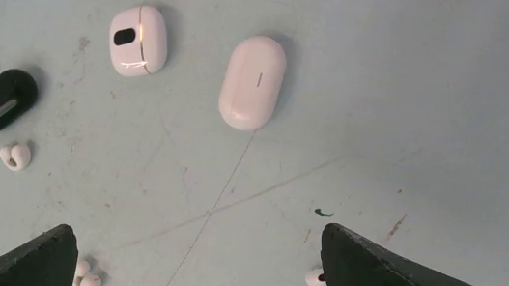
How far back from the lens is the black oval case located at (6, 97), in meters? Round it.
Somewhere near 0.34 meters.
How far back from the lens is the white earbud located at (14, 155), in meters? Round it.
Somewhere near 0.34 meters.
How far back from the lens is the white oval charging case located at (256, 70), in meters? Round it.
Somewhere near 0.28 meters.
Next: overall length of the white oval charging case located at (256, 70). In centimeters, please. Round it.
Probably 7 centimeters.
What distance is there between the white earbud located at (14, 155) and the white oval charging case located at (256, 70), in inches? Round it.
Roughly 8 inches.
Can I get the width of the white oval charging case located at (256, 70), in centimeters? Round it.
Around 4 centimeters, I'd say.
